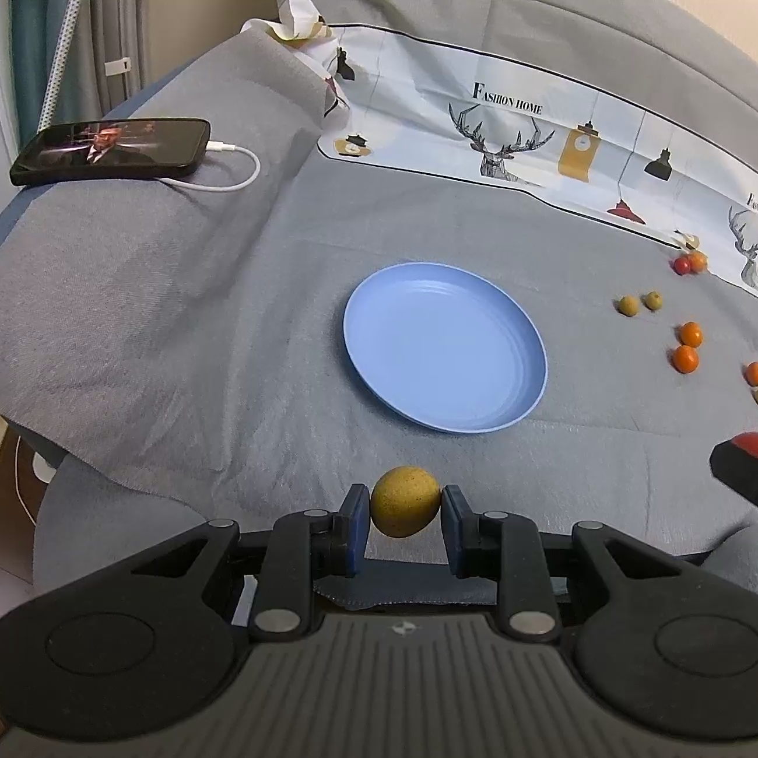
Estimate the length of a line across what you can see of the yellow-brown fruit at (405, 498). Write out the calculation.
Real size ≈ 2.4 cm
Opposite edges: (405, 466), (405, 537)
Apparent size = 537 - 466 = 71 px
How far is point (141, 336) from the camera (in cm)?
22.1
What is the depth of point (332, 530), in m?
0.103
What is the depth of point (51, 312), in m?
0.172
